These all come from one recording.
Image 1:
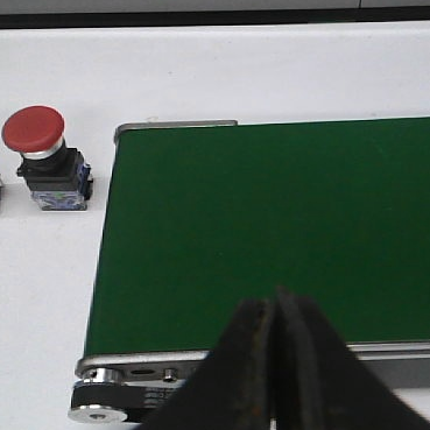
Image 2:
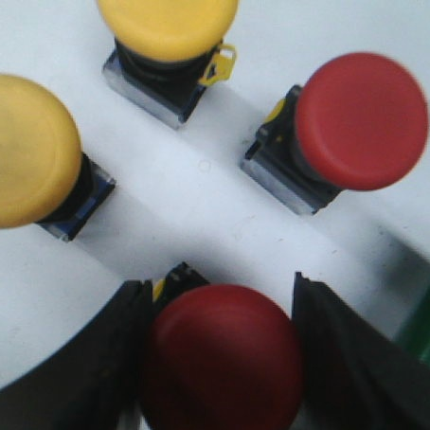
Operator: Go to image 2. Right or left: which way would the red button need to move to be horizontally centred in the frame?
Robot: left
